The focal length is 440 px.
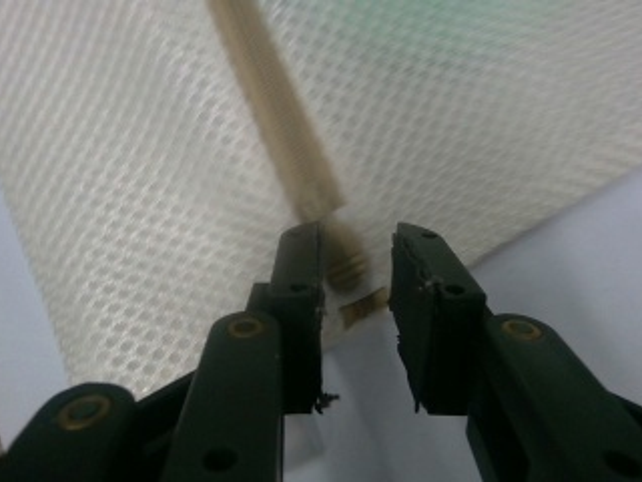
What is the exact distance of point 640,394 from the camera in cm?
12.9

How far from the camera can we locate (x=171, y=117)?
0.132m

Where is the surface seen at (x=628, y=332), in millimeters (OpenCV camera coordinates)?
(91, 27, 130)

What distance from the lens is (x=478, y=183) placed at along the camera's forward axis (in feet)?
0.426

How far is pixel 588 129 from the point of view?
5.10 inches

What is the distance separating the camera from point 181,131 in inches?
5.18

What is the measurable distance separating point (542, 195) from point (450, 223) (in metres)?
0.029

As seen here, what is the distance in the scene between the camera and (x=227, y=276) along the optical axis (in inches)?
4.99

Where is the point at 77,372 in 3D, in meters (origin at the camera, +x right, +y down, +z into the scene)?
(-0.072, 0.039, 0.127)

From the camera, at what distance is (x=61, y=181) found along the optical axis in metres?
0.131

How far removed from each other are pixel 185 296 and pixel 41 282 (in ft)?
0.151

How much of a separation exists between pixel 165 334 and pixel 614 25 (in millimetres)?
160

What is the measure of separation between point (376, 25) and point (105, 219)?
10.0 cm

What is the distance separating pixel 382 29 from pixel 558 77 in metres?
0.055

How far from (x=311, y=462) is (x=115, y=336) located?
0.221ft

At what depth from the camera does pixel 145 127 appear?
0.133 metres

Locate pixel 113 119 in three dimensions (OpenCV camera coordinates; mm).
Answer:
(-64, -37, 133)

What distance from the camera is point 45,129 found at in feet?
0.435
